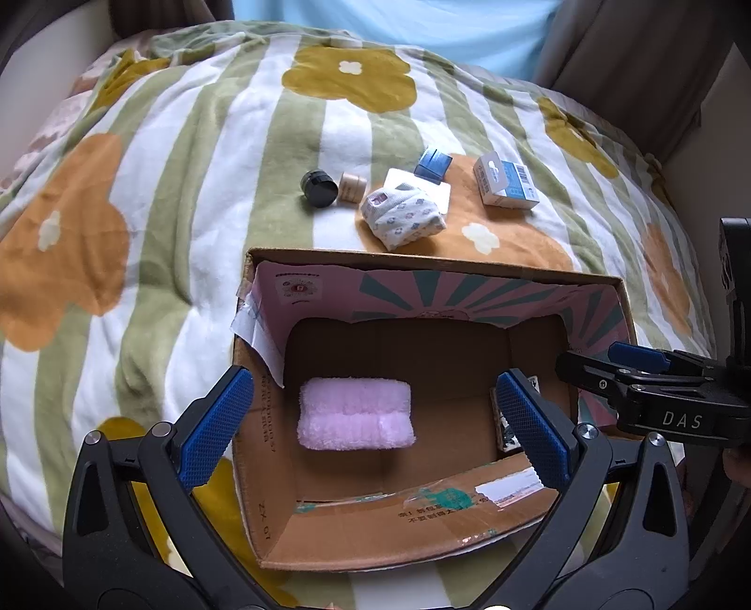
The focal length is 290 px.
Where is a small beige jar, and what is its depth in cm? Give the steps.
Position in the image: (352, 186)
Edge pixels: (350, 203), (354, 174)
Size in pixels = √((354 − 350)² + (203 − 174)²) = 29 px
Physical size ≈ 3.3 cm
Distance = focal length × physical size / size in pixels = 290 × 3.3 / 29 = 33.0 cm
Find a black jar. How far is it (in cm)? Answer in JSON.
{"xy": [319, 188], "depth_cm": 29.8}
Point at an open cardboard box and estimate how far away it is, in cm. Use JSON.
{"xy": [423, 272], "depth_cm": 17.4}
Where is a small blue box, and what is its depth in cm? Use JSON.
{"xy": [433, 164], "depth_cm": 32.3}
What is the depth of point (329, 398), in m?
0.19
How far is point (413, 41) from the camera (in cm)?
71.7
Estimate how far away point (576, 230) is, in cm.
35.5
